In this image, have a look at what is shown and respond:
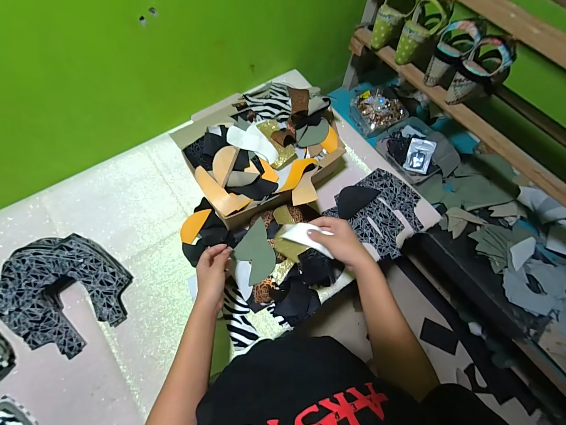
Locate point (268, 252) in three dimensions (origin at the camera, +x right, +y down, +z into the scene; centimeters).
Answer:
(-3.2, 8.9, 55.6)

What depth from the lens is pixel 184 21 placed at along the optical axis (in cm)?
51.7

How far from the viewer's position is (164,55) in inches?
21.19

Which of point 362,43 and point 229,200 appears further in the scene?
point 362,43

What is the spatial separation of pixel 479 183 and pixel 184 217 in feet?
2.845

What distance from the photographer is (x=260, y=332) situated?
1.721 feet

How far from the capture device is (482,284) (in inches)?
27.21

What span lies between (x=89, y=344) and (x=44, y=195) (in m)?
0.377

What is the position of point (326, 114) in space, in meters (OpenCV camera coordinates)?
(0.124, -0.277, 0.718)

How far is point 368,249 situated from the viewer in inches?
23.88

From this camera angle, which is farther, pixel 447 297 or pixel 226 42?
pixel 447 297

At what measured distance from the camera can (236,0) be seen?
21.45 inches

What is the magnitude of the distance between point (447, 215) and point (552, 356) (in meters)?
0.412

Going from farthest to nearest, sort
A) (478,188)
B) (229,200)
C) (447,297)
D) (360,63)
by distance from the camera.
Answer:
(447,297), (360,63), (478,188), (229,200)

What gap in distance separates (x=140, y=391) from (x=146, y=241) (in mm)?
292

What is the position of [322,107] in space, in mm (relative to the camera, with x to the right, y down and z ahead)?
(91, -241, 582)

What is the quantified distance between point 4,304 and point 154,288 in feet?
0.796

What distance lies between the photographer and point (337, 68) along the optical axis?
890 mm

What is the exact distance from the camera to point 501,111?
796mm

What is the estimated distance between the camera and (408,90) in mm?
954

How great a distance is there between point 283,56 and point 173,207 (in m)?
0.531

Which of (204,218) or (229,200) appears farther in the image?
(204,218)

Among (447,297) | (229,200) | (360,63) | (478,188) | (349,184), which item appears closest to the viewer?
(229,200)
